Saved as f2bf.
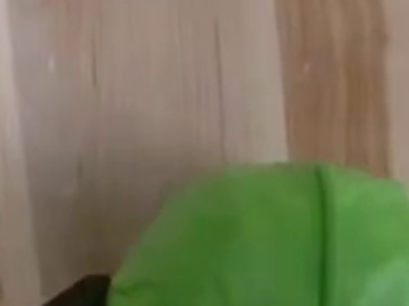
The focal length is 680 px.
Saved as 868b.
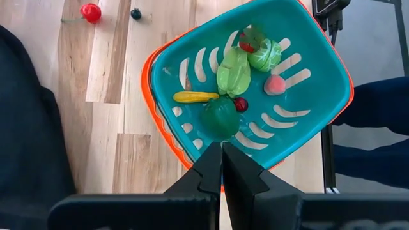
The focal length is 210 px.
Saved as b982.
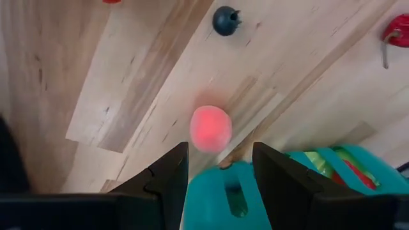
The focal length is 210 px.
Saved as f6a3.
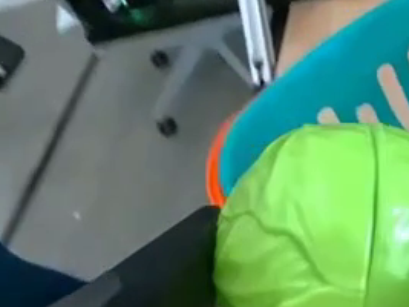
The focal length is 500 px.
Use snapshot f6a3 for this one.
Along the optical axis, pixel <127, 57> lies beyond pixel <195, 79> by 14.6 in.
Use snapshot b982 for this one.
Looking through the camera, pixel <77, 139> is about 6.3 in away.
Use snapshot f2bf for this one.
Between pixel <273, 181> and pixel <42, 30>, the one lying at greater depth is pixel <42, 30>.
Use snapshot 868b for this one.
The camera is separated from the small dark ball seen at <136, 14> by 11.7 in.
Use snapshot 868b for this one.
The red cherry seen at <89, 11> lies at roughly 10.9 in from the camera.
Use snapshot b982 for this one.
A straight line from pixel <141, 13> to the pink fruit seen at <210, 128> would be 3.1 in long.
